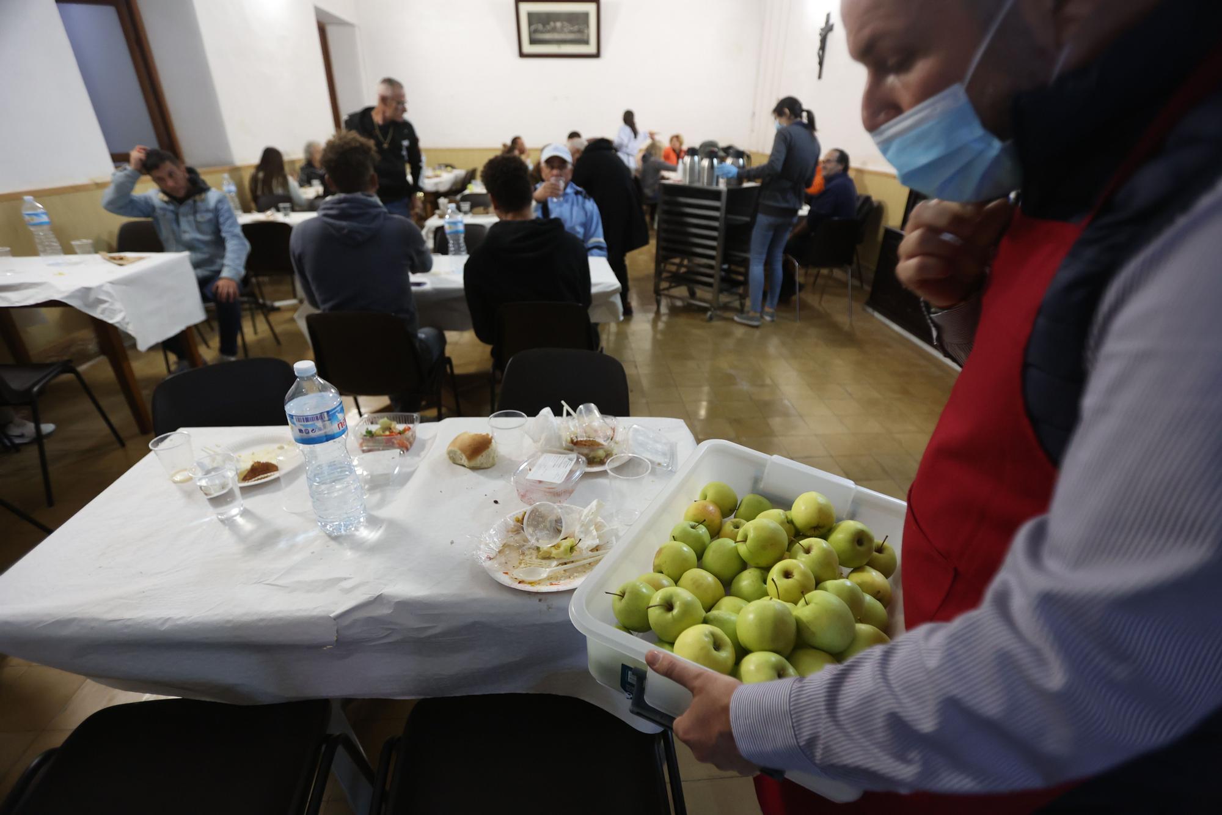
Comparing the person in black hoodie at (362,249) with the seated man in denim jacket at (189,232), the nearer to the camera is the person in black hoodie.
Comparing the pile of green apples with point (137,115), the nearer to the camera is the pile of green apples.
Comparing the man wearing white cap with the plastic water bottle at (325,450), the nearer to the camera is the plastic water bottle.
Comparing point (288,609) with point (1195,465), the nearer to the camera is point (1195,465).
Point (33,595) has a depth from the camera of 1.02 m.
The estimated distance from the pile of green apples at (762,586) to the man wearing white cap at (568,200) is 2.50 m.
